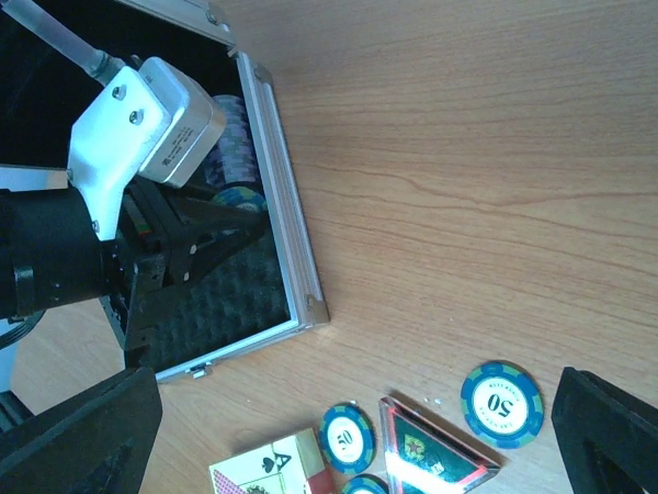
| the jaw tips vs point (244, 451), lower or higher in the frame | higher |
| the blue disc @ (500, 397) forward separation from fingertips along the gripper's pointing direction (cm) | 8.4 |
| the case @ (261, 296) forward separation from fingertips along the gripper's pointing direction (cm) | 17.4 |
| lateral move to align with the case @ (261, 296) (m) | left 0.065 |
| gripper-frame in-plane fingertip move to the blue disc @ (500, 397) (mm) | right 70, down 87 |
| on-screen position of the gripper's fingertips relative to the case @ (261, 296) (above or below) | below |
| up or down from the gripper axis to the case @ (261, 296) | down |
